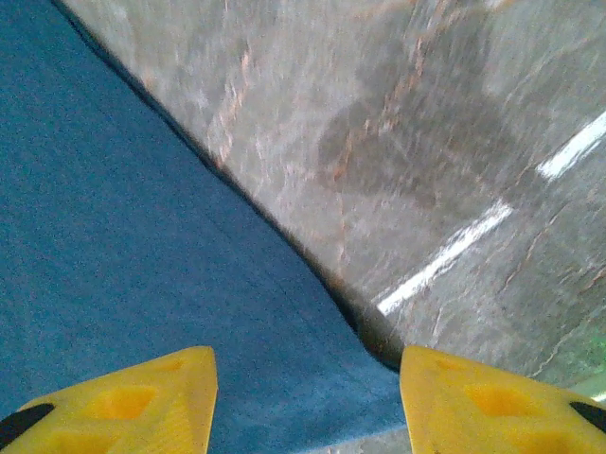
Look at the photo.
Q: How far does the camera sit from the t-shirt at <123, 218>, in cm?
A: about 17.7 centimetres
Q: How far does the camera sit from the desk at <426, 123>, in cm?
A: about 12.3 centimetres
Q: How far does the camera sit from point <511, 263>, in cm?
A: about 13.5 centimetres
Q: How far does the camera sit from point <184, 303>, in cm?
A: about 19.0 centimetres
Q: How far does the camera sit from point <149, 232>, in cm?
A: about 17.6 centimetres
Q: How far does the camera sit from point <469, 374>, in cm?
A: about 7.3 centimetres
